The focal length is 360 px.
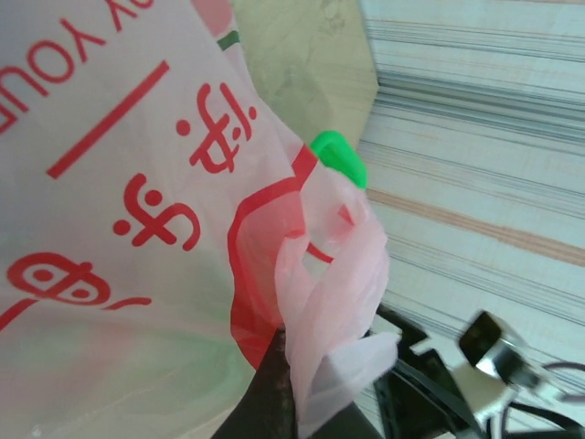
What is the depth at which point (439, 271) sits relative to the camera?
752 mm

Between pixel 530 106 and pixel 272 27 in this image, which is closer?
pixel 272 27

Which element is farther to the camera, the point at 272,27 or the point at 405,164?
the point at 405,164

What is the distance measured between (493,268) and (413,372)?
55.5 cm

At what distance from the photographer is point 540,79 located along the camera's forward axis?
64.2 cm

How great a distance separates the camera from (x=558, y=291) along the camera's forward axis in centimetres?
67.4

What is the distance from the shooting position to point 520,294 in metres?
0.694

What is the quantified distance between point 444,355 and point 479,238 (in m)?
0.251

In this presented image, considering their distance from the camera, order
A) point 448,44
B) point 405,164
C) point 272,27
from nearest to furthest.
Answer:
point 272,27
point 448,44
point 405,164

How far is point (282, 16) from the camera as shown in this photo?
0.399m

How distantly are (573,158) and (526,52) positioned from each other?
251 mm

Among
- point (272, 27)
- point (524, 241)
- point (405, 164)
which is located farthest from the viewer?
point (405, 164)

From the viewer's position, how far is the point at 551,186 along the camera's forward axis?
2.307 feet

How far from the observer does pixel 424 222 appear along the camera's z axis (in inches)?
30.60

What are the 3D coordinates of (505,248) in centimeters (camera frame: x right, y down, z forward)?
(44.0, 6.3, 71.6)

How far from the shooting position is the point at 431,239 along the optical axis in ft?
2.516

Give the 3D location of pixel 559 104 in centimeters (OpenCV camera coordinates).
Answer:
(52.9, -21.9, 68.7)

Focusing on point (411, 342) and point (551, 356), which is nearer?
point (411, 342)

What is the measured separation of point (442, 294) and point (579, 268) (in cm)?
25.0

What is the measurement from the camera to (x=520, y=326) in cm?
68.6

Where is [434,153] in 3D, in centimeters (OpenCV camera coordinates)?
(32.5, -14.3, 79.2)

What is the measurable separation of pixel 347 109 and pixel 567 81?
1.267ft

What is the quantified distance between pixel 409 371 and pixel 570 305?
59.5cm
